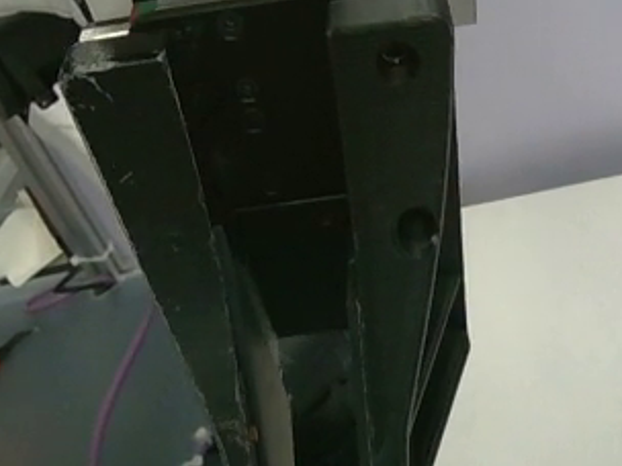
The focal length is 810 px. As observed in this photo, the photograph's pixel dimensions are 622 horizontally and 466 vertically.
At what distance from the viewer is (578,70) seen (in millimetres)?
727

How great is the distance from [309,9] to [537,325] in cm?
51.9

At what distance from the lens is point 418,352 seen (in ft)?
0.483

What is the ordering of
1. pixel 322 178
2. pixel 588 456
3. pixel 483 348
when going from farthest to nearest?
pixel 483 348 > pixel 588 456 > pixel 322 178

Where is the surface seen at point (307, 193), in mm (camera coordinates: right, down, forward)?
(0, -8, 168)

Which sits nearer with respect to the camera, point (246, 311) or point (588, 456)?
point (246, 311)

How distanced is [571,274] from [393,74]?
21.63 inches

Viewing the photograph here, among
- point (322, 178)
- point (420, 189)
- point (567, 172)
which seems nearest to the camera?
point (420, 189)

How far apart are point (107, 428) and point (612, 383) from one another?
40.6cm

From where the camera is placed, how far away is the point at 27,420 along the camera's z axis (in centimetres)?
72.1

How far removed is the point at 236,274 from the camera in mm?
159

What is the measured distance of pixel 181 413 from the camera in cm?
66.7

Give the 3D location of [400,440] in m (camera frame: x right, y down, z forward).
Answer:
(0.017, 0.038, 0.148)

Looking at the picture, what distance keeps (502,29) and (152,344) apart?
1.391ft

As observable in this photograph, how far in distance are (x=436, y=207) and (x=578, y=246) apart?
1.831ft

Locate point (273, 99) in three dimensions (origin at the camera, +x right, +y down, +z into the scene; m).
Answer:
(-0.007, -0.025, 0.152)

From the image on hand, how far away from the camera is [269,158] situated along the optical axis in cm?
16.2

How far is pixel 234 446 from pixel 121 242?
696 millimetres

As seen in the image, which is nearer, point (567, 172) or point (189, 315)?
point (189, 315)

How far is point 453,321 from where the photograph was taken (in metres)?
0.190

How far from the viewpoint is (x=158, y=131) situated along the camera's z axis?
0.468 ft

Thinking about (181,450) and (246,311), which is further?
(181,450)

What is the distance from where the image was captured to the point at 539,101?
2.465 ft
